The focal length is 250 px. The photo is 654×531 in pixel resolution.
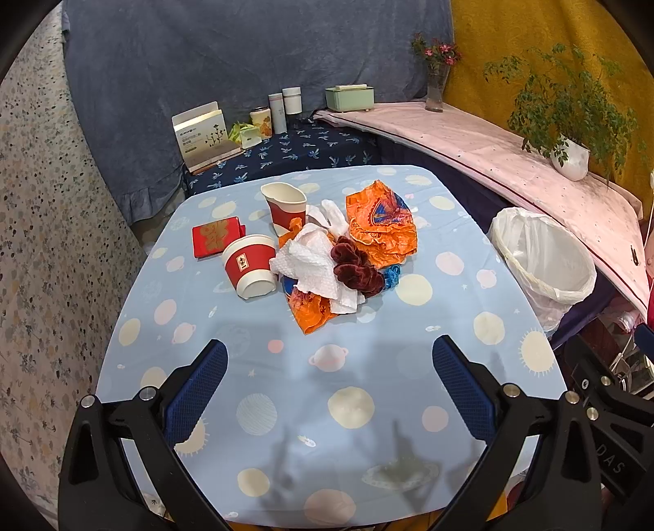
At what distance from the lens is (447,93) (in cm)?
103.4

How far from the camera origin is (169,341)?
29.7 centimetres

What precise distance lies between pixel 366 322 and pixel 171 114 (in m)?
1.011

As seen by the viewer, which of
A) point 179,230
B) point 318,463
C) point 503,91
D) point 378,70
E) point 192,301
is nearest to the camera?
point 318,463

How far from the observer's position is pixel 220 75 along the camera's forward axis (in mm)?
723

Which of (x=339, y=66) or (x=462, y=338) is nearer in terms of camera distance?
(x=462, y=338)

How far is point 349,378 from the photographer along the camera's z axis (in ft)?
0.833

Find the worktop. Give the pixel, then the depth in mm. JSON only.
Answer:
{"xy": [327, 387], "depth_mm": 247}

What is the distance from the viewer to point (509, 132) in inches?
33.12

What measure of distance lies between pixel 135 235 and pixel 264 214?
2.655 ft

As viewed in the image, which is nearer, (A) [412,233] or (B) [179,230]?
(A) [412,233]

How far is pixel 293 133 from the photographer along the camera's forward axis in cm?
98.9

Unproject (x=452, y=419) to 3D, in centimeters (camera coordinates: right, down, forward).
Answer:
(13.1, 16.2, 20.4)

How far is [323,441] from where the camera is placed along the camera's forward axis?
20.6 cm

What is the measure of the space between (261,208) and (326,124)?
780 mm

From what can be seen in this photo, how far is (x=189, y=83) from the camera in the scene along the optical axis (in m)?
0.673

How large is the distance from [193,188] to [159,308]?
49.2cm

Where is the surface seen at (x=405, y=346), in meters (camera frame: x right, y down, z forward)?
(0.091, 0.095, 0.273)
